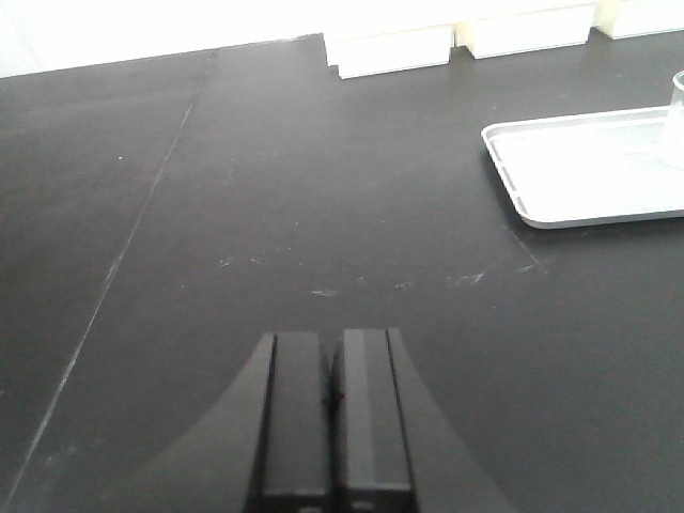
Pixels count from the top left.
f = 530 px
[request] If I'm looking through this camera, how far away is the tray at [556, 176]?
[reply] 38.5 cm, roughly.
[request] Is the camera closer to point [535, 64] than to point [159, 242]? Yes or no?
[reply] no
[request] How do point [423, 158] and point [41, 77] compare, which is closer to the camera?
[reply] Point [423, 158] is closer.
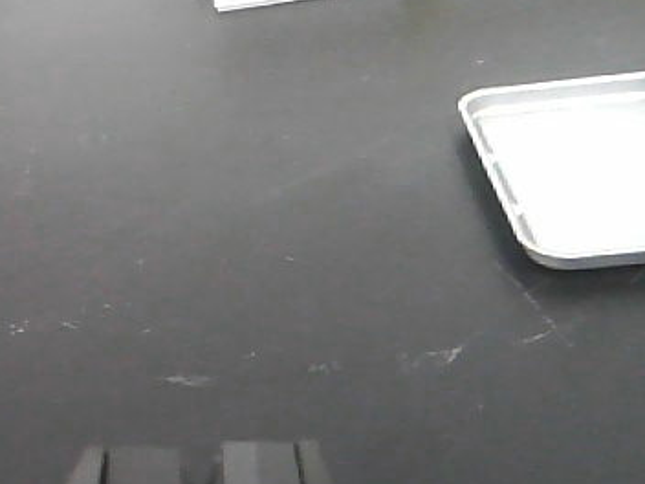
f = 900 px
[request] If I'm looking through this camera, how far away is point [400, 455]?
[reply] 28.7 cm, roughly.
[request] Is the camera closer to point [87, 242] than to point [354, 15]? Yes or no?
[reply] yes
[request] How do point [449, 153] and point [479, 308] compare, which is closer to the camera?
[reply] Point [479, 308] is closer.
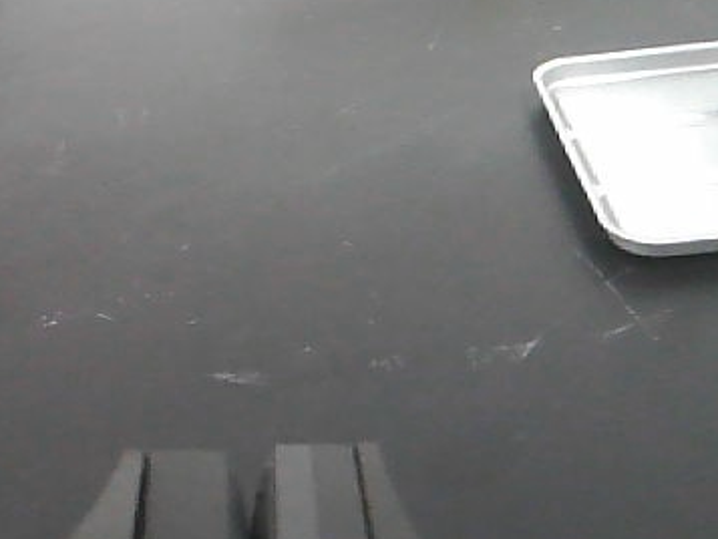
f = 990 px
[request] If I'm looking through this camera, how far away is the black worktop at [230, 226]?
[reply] 39.3 cm, roughly.
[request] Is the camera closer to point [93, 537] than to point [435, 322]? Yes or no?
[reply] yes
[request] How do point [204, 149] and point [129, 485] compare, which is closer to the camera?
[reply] Point [129, 485] is closer.
